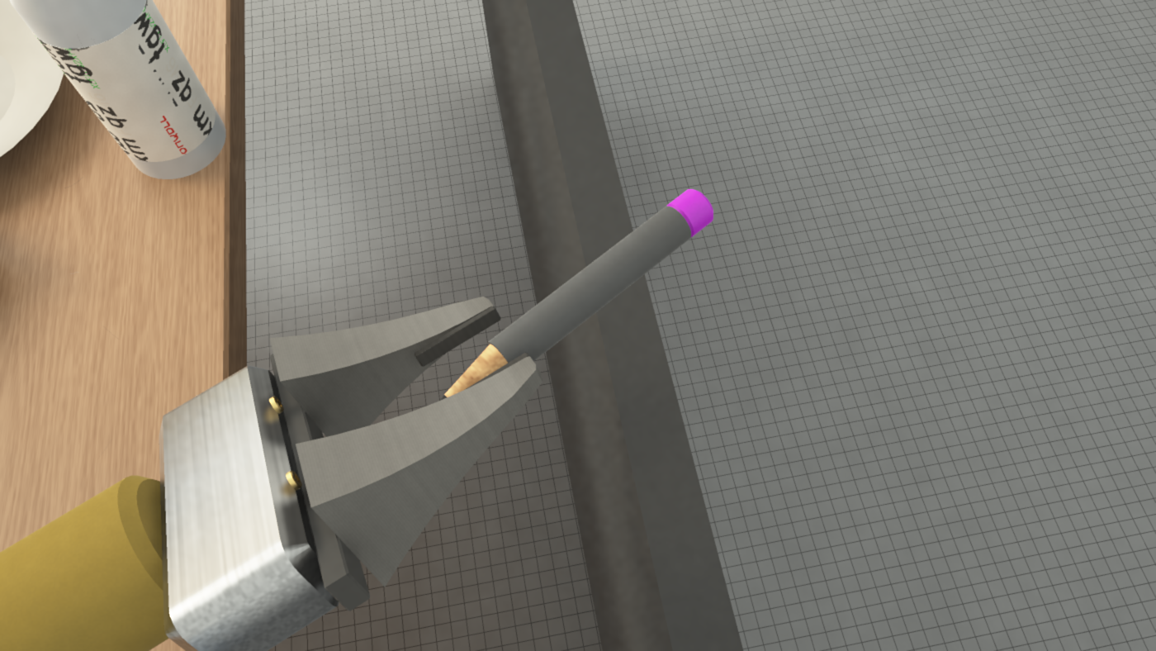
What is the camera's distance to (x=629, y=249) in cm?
23.5

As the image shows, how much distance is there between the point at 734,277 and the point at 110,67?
0.850m

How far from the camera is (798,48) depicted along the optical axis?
131.0cm

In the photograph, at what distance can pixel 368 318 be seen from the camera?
3.625ft

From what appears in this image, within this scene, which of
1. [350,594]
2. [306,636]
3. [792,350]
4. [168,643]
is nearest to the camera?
[350,594]

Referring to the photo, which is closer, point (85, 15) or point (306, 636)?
point (85, 15)

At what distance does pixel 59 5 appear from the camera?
0.357 m

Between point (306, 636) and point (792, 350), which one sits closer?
point (306, 636)

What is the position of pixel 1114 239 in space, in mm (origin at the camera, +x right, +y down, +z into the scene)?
(721, -115, 1138)

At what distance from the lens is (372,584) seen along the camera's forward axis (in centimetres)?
94.8

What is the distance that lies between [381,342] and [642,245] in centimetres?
8.0

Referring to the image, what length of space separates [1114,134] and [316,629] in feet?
4.121

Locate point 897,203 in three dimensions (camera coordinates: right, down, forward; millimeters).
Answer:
(443, -169, 1172)

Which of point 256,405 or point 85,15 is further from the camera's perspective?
point 85,15

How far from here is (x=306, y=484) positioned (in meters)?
0.193

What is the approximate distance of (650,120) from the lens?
1.250 meters

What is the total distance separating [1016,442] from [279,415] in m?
0.991

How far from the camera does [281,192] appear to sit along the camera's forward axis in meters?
1.202

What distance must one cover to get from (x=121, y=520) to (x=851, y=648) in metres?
0.864

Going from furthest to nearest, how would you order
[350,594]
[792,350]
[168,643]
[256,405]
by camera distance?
[792,350]
[168,643]
[256,405]
[350,594]

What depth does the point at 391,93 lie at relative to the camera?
4.213 feet

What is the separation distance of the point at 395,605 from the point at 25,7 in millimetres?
730

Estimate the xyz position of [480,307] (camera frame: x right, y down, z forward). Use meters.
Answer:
(-0.028, -0.005, 0.245)
